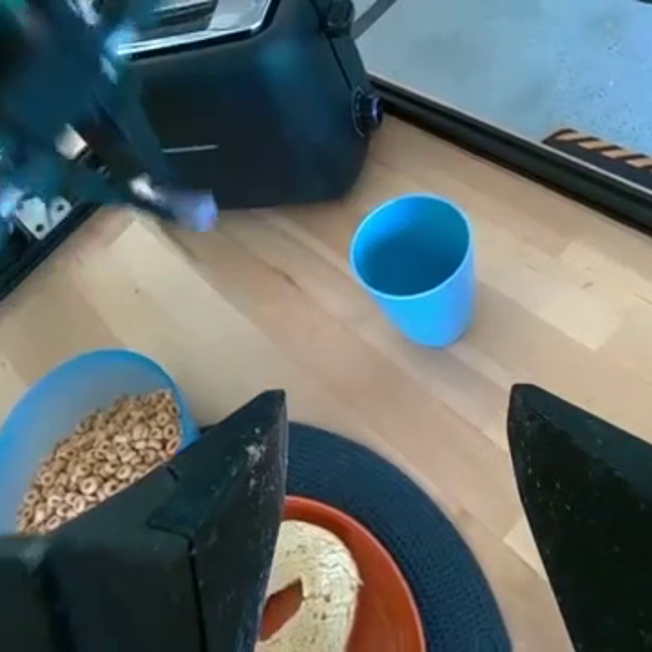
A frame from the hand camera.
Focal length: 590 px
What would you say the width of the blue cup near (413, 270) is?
0.078 meters
